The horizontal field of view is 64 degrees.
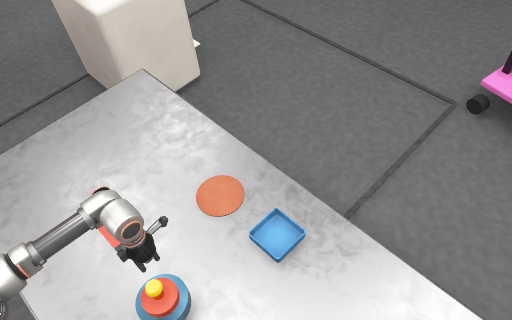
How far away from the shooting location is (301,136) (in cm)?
271.2

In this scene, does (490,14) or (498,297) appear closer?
(498,297)

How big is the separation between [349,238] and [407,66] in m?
2.132

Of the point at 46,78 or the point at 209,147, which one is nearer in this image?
the point at 209,147

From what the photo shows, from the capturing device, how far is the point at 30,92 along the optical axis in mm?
3191

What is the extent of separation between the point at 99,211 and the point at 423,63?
2828 millimetres

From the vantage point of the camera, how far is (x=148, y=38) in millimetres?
2609

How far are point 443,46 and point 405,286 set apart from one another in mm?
2529

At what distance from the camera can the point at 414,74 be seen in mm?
3009

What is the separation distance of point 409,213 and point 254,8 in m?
2.361

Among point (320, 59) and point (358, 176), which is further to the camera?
point (320, 59)

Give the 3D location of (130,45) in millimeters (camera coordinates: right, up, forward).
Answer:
(-784, 715, 2541)

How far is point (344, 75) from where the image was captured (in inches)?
120.33

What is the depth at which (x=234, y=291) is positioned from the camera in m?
1.276

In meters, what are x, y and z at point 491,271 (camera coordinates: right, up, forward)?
(1.195, -0.566, 2.064)

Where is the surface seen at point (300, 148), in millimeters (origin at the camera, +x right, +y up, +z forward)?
(290, 75, 2649)

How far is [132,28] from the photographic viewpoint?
248.6 centimetres

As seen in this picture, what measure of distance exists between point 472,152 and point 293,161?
1.112 meters

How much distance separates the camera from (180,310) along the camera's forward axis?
120.0cm

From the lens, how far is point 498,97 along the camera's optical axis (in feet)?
9.205

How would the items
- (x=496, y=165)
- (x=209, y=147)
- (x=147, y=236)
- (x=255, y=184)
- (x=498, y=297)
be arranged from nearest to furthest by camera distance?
1. (x=147, y=236)
2. (x=255, y=184)
3. (x=209, y=147)
4. (x=498, y=297)
5. (x=496, y=165)

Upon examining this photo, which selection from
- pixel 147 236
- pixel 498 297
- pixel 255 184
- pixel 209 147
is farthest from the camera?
pixel 498 297

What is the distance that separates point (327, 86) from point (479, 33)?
1.370m
